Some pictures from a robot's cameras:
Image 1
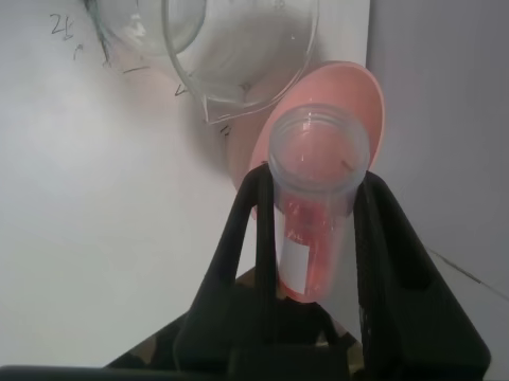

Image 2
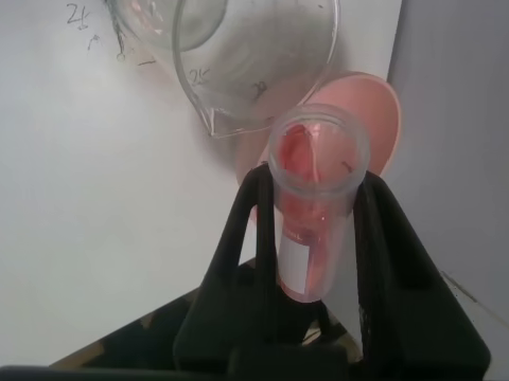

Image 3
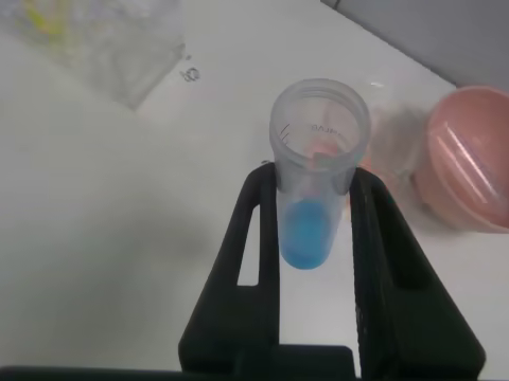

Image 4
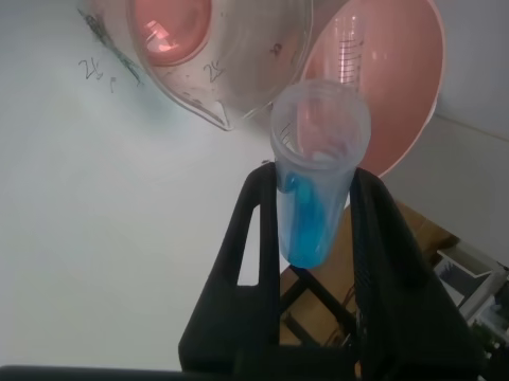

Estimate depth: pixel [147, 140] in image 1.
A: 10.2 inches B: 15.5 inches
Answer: A
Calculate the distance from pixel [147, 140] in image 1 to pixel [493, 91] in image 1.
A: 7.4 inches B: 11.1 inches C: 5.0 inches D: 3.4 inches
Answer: B
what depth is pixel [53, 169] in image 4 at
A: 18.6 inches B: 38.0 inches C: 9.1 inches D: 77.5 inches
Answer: C
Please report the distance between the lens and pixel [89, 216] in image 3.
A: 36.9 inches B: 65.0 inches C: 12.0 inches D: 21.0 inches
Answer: C
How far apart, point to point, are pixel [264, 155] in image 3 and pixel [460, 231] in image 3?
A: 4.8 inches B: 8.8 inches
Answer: B
